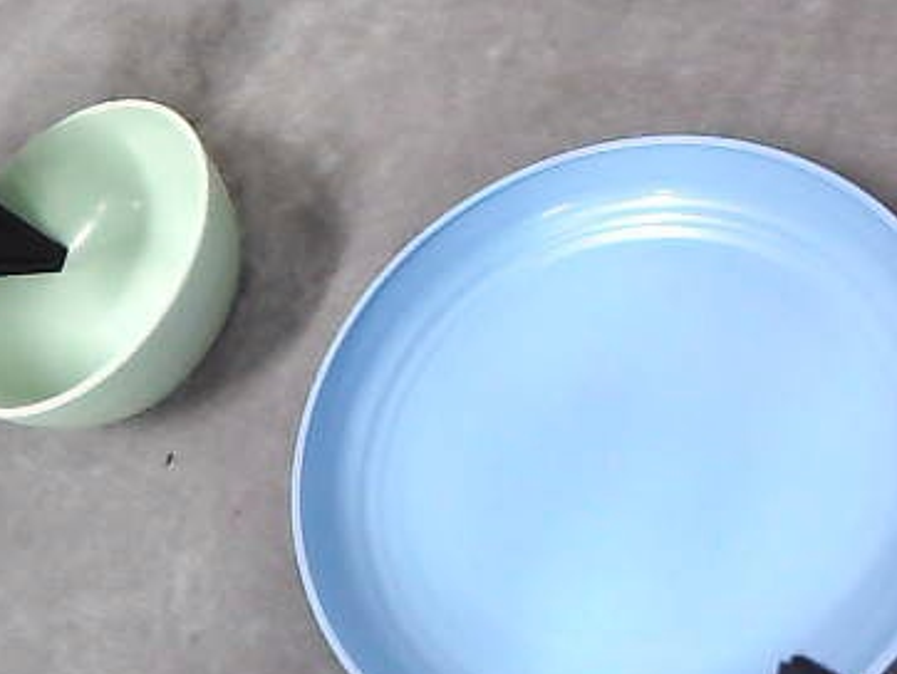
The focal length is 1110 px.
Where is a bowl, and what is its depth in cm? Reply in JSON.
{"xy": [83, 345], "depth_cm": 46.4}
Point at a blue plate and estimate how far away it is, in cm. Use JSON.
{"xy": [638, 449], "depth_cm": 33.5}
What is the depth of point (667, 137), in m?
0.35
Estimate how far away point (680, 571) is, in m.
0.32
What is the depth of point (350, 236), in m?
0.43
